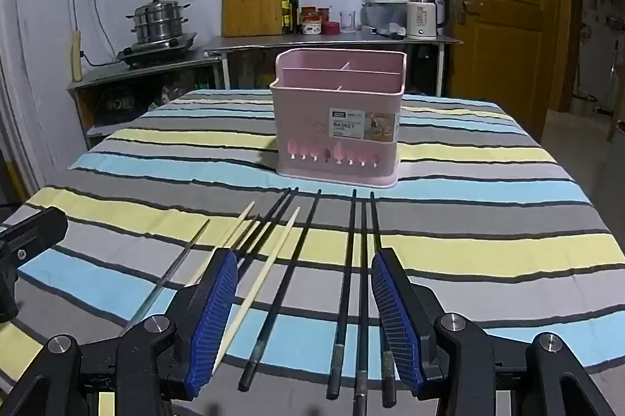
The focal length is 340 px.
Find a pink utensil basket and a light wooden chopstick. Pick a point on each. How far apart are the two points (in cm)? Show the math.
Pink utensil basket: pixel (336, 100), depth ≈ 35.2 cm
Light wooden chopstick: pixel (274, 253), depth ≈ 29.5 cm
Difference in the image plane ≈ 15.8 cm
Depth difference = 35.2 − 29.5 = 5.7 cm
Total distance = √(difference in the image plane² + depth difference²) = √(15.8² + 5.7²) = 16.8 cm
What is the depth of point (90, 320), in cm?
22.2
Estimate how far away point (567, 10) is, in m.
2.14
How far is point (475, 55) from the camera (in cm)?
156.3
